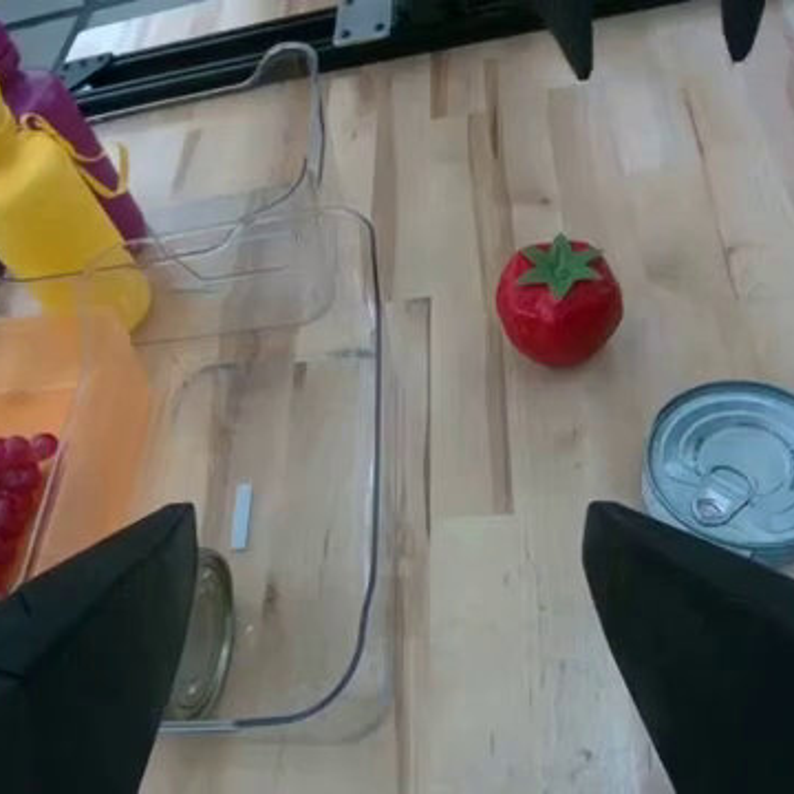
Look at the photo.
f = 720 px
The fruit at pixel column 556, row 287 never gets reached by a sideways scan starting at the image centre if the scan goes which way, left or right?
left

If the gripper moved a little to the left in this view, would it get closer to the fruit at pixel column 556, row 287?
no

